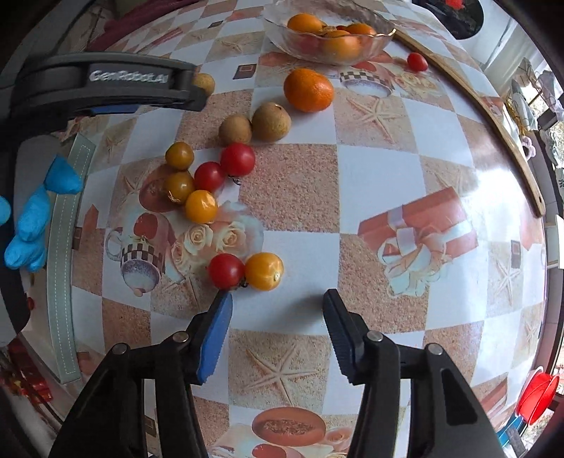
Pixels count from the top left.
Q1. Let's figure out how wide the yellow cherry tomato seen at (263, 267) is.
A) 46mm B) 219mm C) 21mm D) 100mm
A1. C

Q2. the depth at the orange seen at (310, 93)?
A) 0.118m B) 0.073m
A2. A

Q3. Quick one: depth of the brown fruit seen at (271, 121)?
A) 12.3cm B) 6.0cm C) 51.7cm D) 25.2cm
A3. A

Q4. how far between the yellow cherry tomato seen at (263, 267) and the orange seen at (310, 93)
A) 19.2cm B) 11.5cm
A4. B

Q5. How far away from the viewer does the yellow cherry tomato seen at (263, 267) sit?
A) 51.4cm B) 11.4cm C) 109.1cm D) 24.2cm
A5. B

